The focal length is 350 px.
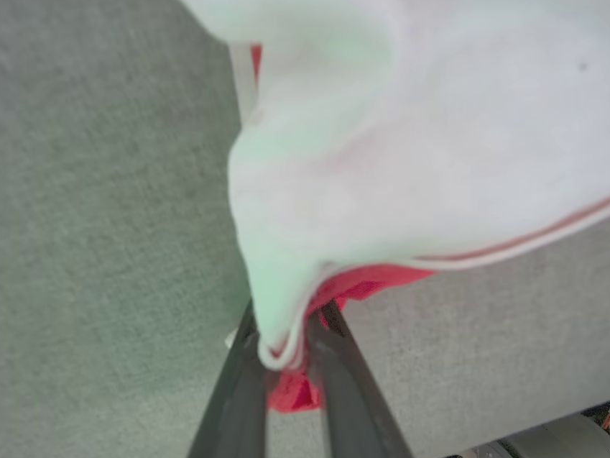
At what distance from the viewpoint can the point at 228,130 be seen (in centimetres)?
8.5

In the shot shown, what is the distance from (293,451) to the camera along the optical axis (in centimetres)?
14.5

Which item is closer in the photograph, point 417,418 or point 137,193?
point 137,193

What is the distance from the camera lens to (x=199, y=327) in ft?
0.359

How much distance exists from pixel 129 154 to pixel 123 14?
0.030m

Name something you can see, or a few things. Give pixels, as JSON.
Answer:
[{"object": "sleeve", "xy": [445, 125]}]

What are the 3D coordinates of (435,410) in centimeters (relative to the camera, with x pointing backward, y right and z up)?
(-14.6, 5.4, -7.5)

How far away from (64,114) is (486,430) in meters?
0.198

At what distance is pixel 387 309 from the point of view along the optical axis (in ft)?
0.384

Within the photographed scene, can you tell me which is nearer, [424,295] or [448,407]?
[424,295]

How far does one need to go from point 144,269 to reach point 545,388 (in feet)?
0.546

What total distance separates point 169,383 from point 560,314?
141mm

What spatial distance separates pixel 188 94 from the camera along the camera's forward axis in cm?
8.0

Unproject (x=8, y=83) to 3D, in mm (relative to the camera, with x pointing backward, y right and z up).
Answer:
(-73, -66, 33)

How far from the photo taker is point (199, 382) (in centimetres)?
11.8

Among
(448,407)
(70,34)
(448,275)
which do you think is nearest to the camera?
(70,34)

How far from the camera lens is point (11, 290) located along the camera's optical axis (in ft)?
0.307

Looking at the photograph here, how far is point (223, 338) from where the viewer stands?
0.112 metres
